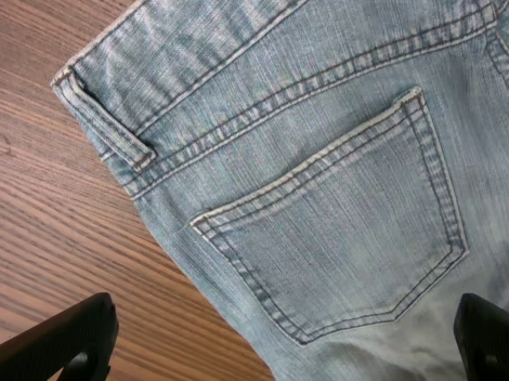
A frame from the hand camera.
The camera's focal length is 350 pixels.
1. hmm, the back pocket at (x=339, y=240)... left of my hand or right? Use a full sentence.
From the hand's current position, the back pocket at (x=339, y=240) is to the right.
2. How far is it, along the gripper's heading, from the fingertips to the back pocket at (x=339, y=240)? Roughly is fine. Use a full sentence.
In the pointing direction, the distance still to close between the jaws and the back pocket at (x=339, y=240) is 10 cm.
